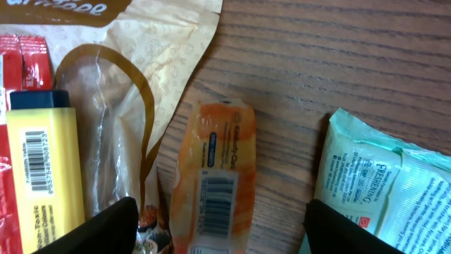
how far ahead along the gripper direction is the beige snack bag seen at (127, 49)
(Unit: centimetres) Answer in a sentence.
Counting only the direction the gripper points, the beige snack bag seen at (127, 49) is ahead of the jaw tips by 4.1 cm.

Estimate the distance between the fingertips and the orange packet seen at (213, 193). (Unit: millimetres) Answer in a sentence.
Distance from the claw tips to the orange packet seen at (213, 193) is estimated at 12 mm.

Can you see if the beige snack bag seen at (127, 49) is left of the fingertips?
Yes.

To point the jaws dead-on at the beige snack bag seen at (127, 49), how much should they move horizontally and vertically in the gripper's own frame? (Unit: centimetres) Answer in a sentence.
The sideways and vertical offset from the gripper's axis to the beige snack bag seen at (127, 49) is 4.6 cm left and 5.9 cm up.

